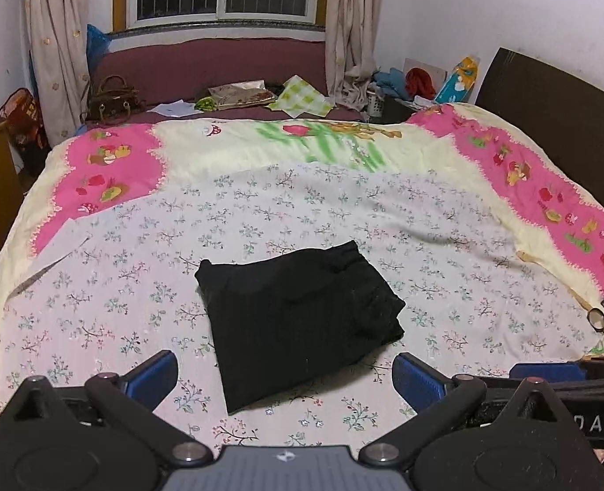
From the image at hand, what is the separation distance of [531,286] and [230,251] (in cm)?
65.5

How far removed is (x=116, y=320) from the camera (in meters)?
0.419

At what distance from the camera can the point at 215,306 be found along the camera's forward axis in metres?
0.403

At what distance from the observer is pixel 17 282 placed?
420mm

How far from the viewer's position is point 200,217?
0.632 metres

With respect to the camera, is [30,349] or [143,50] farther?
[143,50]

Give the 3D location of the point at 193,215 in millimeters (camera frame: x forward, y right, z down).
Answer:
(632, -216, -62)

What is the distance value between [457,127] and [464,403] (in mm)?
1410

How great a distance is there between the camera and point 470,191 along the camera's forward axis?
2.781 ft

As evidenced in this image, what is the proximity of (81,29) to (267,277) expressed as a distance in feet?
6.758

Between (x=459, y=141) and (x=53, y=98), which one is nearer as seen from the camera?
(x=459, y=141)

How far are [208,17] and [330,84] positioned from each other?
3.219ft

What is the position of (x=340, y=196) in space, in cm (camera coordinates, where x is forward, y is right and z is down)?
(75.3, 9.1, -11.5)

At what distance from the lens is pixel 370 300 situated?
414 mm

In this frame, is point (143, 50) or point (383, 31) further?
point (383, 31)

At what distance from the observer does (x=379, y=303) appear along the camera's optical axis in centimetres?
40.6

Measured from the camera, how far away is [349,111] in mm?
1944
